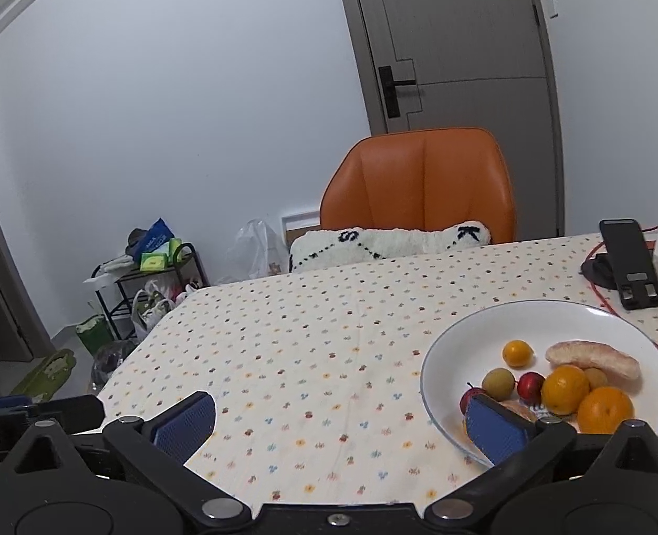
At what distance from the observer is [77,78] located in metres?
1.68

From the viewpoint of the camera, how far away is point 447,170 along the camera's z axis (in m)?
0.84

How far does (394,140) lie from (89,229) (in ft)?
6.45

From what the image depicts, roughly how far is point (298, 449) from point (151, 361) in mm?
279

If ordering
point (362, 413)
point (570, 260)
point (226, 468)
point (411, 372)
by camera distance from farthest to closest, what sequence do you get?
point (570, 260)
point (411, 372)
point (362, 413)
point (226, 468)

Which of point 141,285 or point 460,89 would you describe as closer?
point 460,89

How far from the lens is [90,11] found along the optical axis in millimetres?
1515

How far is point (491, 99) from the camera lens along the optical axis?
1.53m

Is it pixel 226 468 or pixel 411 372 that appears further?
pixel 411 372

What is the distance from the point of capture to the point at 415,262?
0.58 m

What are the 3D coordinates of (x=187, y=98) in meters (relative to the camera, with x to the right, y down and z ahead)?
(-0.688, -0.836, 1.701)

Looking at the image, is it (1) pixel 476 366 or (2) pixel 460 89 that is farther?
(2) pixel 460 89

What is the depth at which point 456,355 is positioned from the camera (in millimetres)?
319

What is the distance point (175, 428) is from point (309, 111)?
68.94 inches

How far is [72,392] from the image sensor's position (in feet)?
5.77

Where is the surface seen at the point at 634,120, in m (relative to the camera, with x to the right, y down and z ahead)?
(0.969, -0.503, 0.912)

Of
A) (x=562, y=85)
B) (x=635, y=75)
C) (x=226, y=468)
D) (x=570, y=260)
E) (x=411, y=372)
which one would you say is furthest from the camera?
(x=562, y=85)

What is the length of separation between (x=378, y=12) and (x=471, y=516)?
182.1 centimetres

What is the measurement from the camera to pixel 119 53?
1.62m

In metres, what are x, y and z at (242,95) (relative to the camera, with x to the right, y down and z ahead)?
(-0.403, -0.806, 1.675)

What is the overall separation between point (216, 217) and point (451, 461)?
1859 mm

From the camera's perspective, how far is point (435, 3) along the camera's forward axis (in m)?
1.39

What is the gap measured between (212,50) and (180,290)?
46.75 inches
